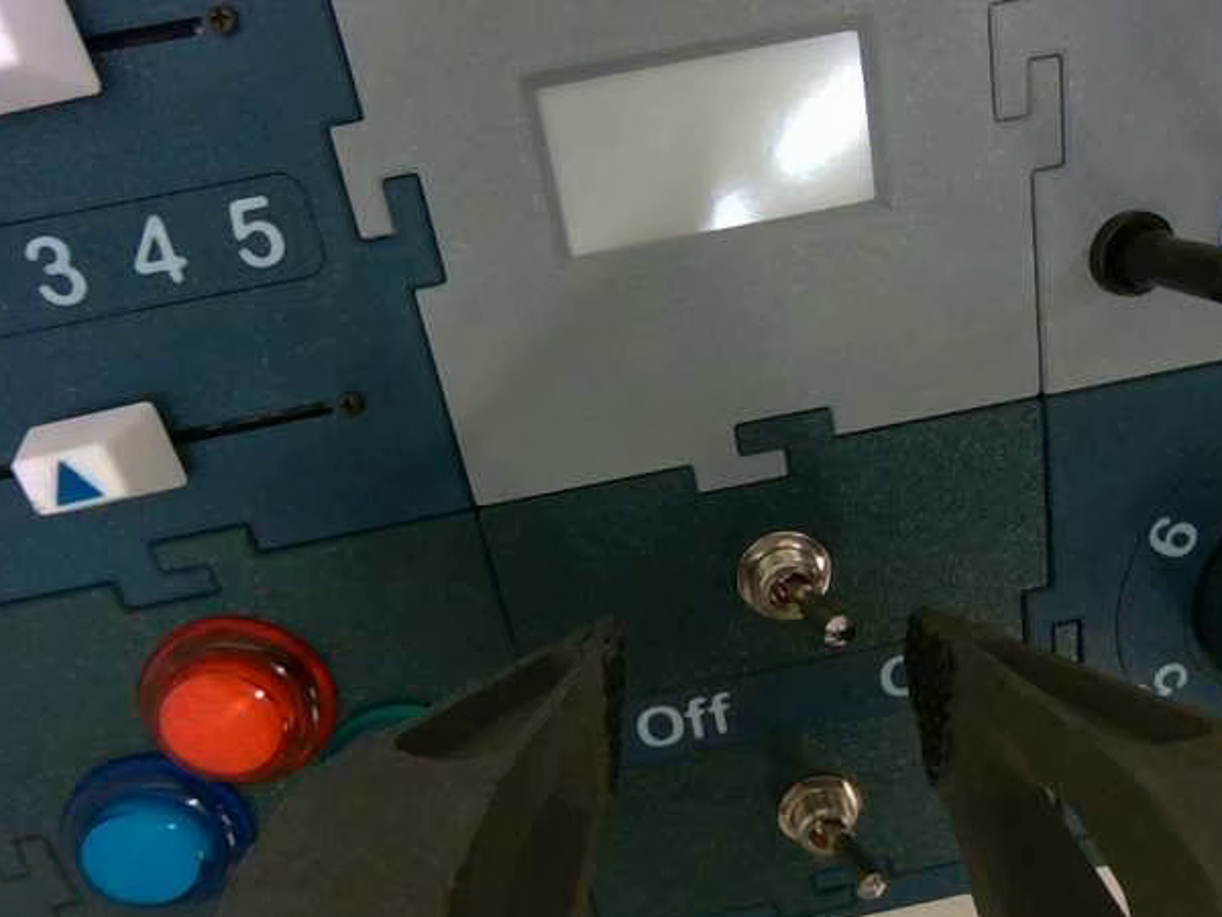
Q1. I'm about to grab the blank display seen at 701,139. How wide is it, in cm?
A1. About 2.6 centimeters, judging by the image.

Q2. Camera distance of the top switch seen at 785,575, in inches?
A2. About 6.2 inches.

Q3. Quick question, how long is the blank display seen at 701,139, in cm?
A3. 5.0 centimeters, roughly.

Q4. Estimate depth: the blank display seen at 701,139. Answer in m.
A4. It's about 0.135 meters away.

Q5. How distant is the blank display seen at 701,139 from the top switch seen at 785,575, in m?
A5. Roughly 0.074 meters.

